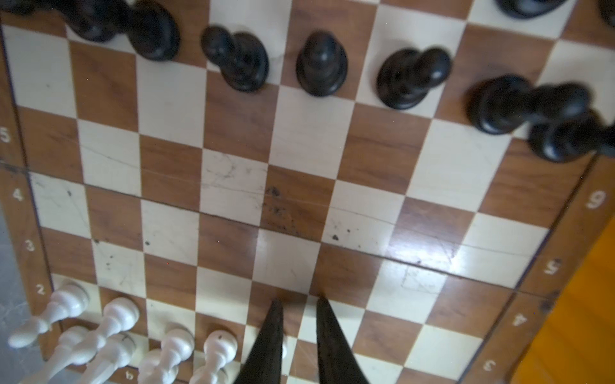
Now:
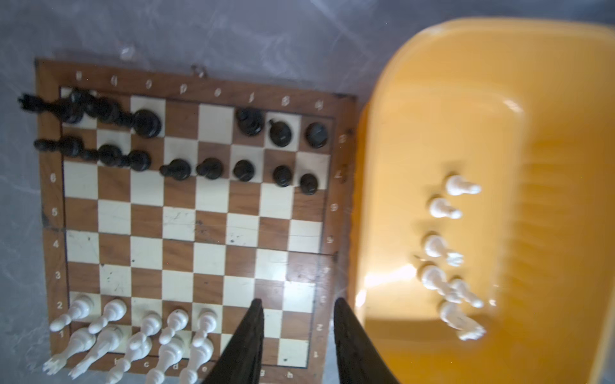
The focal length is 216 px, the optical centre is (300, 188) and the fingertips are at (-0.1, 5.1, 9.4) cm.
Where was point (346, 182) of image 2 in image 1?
out of view
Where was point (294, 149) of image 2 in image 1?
[552, 33]
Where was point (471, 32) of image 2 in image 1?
out of view
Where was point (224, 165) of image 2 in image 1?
[350, 62]
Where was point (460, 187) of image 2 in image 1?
out of view
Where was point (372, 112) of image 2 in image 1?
out of view
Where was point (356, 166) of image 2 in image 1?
out of view
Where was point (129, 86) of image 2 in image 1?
out of view
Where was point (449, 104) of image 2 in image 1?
out of view
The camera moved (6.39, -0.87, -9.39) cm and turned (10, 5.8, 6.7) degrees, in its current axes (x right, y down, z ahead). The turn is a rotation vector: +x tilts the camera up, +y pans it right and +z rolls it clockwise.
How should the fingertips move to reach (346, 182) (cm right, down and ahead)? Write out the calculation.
In image 1: out of view, so can't triangulate
Depth: about 17.1 cm
Right of the camera = (x - centre x) * depth / focal length = (346 - 300) * 17.1 / 216 = 3.6 cm
Down from the camera = (y - centre y) * depth / focal length = (182 - 188) * 17.1 / 216 = -0.5 cm
Offset = (right, down, depth) - fingertips = (3.6, -0.5, 17.1) - (-0.1, 5.1, 9.4) = (3.7, -5.6, 7.7) cm
Between the fingers? no
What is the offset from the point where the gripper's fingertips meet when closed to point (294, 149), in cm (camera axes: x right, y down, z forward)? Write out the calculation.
In image 1: (552, 33)
Lens distortion: small
Without the rotation = (552, 33) rotated by (-10, -5.8, -6.7) degrees = (471, 74)
Shift in x = 471 - 294 = 177 px
Pixels from centre = 471 - 300 = 171 px
Depth = (focal length * move right - pixels from centre * move ahead) / shift = (216 * 6.39 - 171 * (-9.39)) / 177 = (1380.24 - (-1605.69)) / 177 = 2985.93 / 177 = 16.9 cm
Right of the camera: about -0.5 cm
Down from the camera: about -2.9 cm
Offset = (right, down, depth) - fingertips = (-0.5, -2.9, 16.9) - (-0.1, 5.1, 9.4) = (-0.4, -8.0, 7.5) cm
Between the fingers? no
